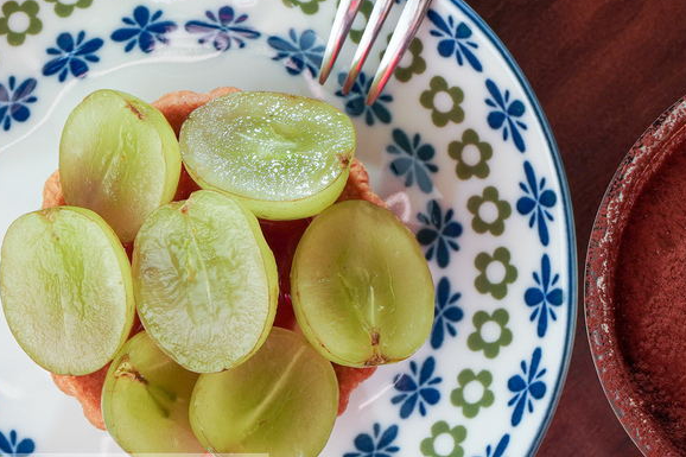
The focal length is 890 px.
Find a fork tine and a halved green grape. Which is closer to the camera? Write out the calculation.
Fork tine: pixel (378, 18), depth ≈ 18.5 cm
Halved green grape: pixel (204, 283), depth ≈ 15.6 cm
Compare the depths: 15.6 < 18.5
Closer: halved green grape
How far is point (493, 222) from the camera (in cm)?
19.3
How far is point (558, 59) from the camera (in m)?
0.197
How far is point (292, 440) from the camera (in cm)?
16.6
